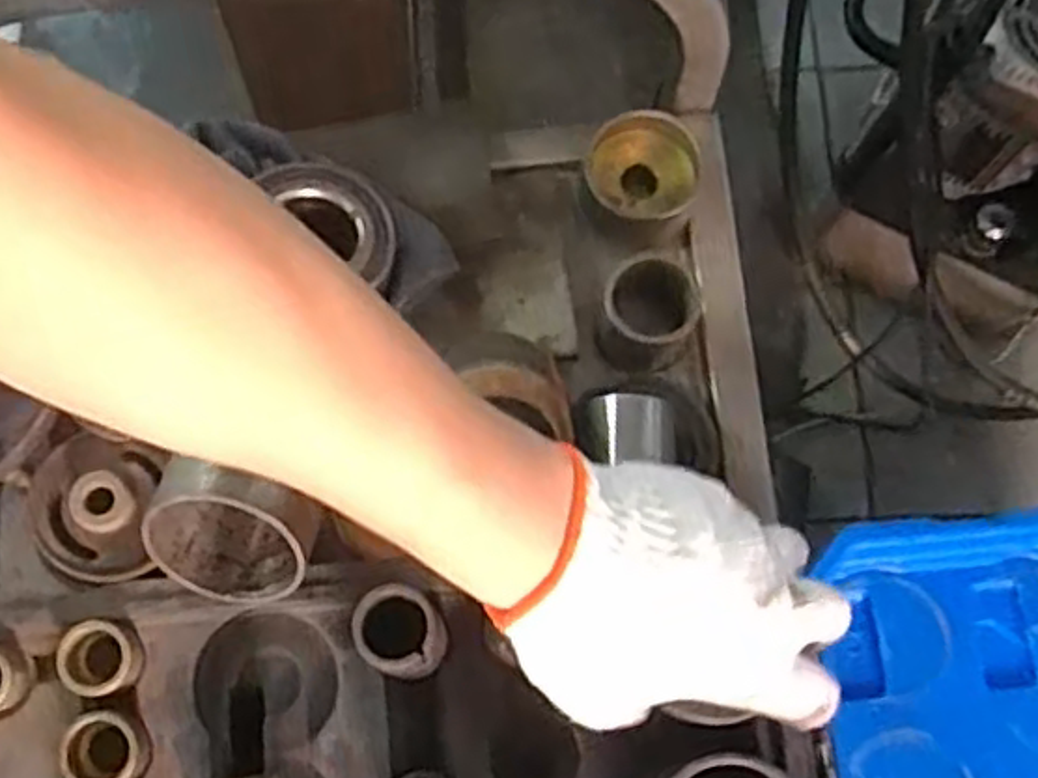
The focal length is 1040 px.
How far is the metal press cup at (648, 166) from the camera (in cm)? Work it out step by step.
Edges: (583, 166), (699, 166)
Real size ~ 6.3 cm
Size in the image = 699 - 583 = 116 px
Distance from the camera = focal length * real size / size in the image = 1040 * 6.3 / 116 = 56.5 cm
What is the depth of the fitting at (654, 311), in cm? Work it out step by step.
Edges: (648, 253), (648, 370)
Real size ~ 6.2 cm
Size in the image = 370 - 253 = 117 px
Distance from the camera = focal length * real size / size in the image = 1040 * 6.2 / 117 = 55.1 cm
